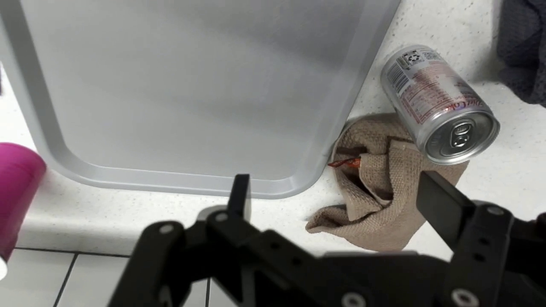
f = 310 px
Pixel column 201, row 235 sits 11.4 cm from the camera.
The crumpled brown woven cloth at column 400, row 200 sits 33.0 cm from the camera.
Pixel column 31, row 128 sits 29.8 cm from the camera.
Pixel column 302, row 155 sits 37.3 cm from the camera.
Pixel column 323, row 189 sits 42.3 cm from the camera.
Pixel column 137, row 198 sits 40.3 cm from the camera.
